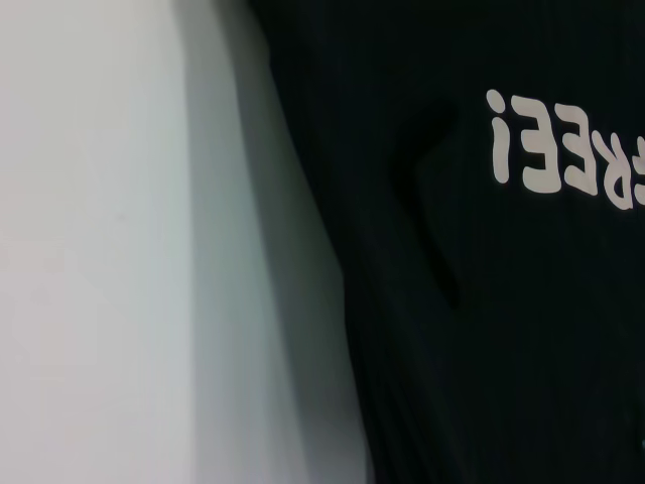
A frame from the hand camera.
[INFO] direct distance the shirt at <484, 323>–pixel <637, 274>: 143 mm
[INFO] pixel <553, 81> camera distance: 353 mm
[INFO] lens-to-shirt at <484, 323> distance: 271 mm
[INFO] pixel <356, 68> camera range: 255 mm
[INFO] pixel <575, 375>/pixel <78, 186> farther from lens: Pixel <575, 375>
